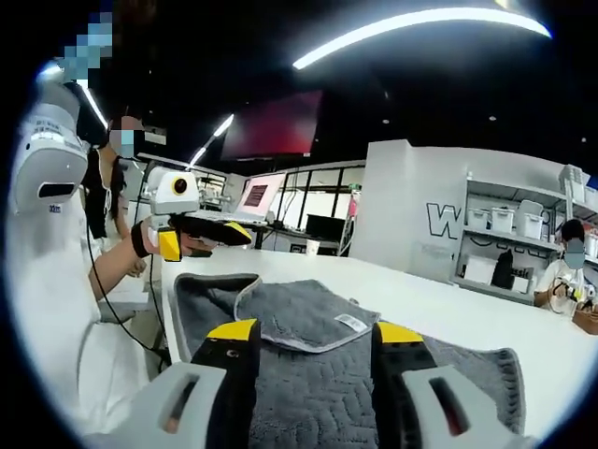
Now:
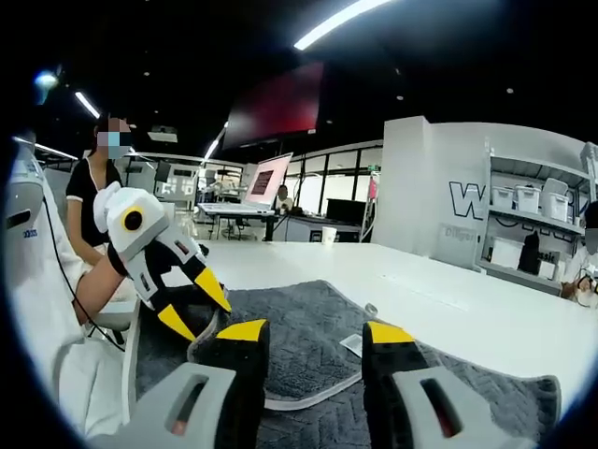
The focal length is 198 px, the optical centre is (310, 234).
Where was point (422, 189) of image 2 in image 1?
[400, 209]
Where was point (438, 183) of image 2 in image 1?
[416, 204]
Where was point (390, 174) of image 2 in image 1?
[370, 193]
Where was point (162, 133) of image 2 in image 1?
[152, 134]
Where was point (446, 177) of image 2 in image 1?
[424, 198]
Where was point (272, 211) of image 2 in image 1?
[265, 222]
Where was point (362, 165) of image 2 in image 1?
[343, 183]
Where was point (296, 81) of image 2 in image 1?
[295, 106]
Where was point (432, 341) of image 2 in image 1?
[404, 324]
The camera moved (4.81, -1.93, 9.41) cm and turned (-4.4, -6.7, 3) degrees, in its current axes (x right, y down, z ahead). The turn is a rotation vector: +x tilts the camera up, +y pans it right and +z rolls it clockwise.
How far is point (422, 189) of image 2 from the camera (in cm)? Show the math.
Same point in image 1: (400, 209)
Lens distortion: too large to triangulate
Depth: about 231.5 cm
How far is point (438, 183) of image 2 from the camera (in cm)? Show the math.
Same point in image 1: (416, 204)
Lens distortion: too large to triangulate
Depth: about 223.4 cm
